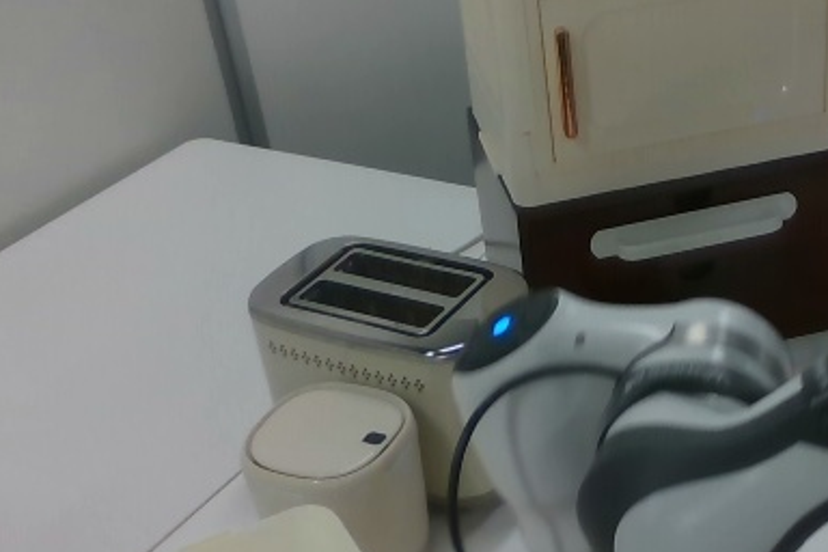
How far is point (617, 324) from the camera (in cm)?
68.5
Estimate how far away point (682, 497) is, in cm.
58.9
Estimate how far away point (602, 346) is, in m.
0.68
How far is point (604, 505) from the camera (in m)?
0.61
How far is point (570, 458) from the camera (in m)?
0.69
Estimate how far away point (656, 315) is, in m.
0.69
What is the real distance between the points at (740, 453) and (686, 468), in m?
0.03
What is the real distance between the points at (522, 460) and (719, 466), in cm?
14.1
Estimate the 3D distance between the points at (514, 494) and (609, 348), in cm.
10.0
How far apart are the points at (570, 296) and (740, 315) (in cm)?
9.1
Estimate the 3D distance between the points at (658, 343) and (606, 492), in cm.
10.1
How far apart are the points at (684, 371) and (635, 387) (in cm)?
2.8
